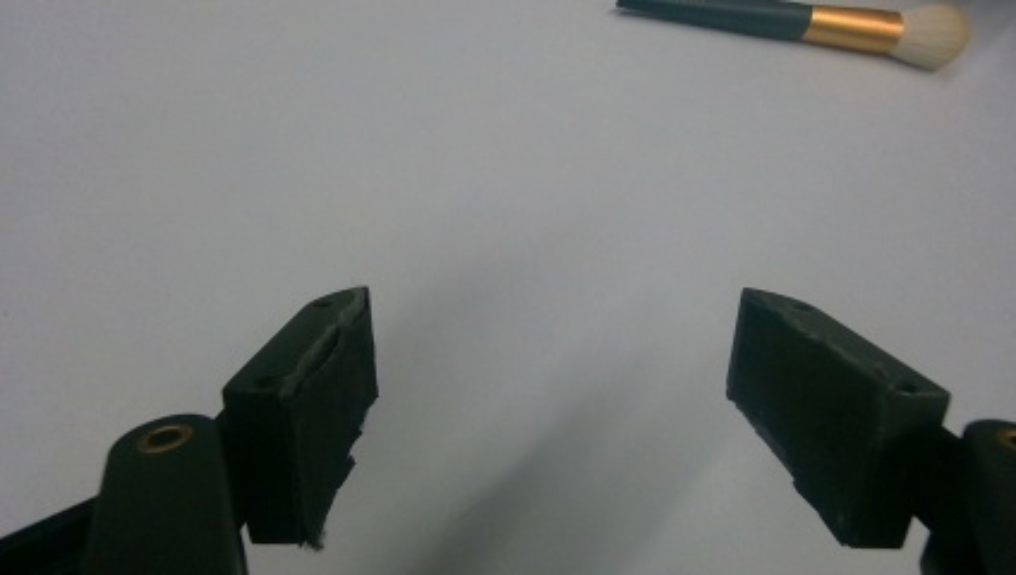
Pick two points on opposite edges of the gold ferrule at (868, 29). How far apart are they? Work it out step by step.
Actual size ≈ 4.6 cm
Edge pixels: (812, 25), (902, 33)
Size in the image = sqrt((902 - 812)^2 + (33 - 25)^2) = 90 px
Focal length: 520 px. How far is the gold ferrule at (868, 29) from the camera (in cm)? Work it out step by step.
Distance from the camera = focal length * actual size / size in the image = 520 * 4.6 / 90 = 26.6 cm
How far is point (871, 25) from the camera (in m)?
0.27
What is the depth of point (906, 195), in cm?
22.6
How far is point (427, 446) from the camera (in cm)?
15.9
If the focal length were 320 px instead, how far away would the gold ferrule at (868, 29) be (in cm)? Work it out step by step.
Distance from the camera = focal length * actual size / size in the image = 320 * 4.6 / 90 = 16.4 cm
